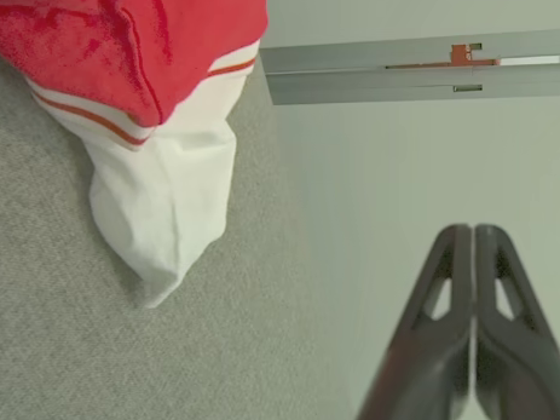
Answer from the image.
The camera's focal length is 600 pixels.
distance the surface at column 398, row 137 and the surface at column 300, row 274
355 mm

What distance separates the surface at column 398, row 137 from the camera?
736 mm

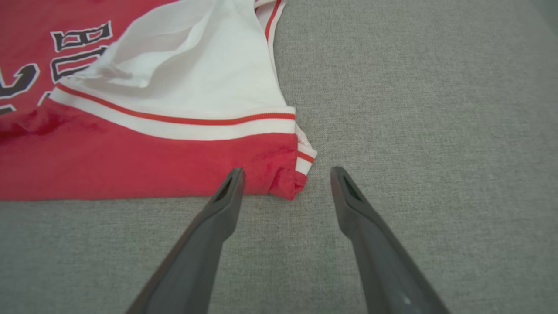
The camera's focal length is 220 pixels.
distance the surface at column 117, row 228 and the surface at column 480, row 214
224 mm

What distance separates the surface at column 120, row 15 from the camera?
187 mm

